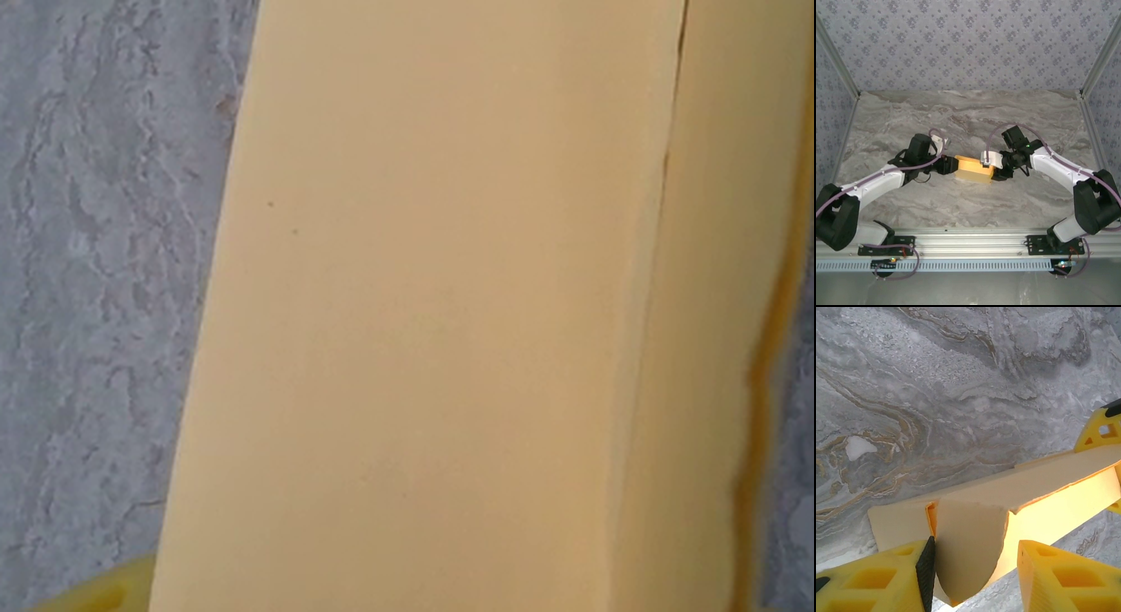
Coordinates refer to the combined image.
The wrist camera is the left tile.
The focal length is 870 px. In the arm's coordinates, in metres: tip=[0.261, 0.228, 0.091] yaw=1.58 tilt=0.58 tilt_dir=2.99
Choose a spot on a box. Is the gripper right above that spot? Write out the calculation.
Box: at (444, 233)
Where the gripper would land: (389, 608)
Error right in the image ≈ 0.003 m
Error up in the image ≈ 0.036 m
Image right, in the arm's axes = (cos(yaw), sin(yaw)) = (cos(1.58), sin(1.58)) = (-0.009, 1.000)
Image up, in the arm's axes = (-sin(yaw), cos(yaw)) = (-1.000, -0.009)
Move = error right · image right + error up · image up = 0.003 · (-0.009, 1.000) + 0.036 · (-1.000, -0.009) = (-0.036, 0.003) m
Target = tip + move = (0.261, 0.228) + (-0.036, 0.003) = (0.225, 0.231) m
Distance to move = √((-0.036)² + 0.003²) = 0.036 m
Lined up (within 0.02 m)? 0.036 ≥ 0.02, so no
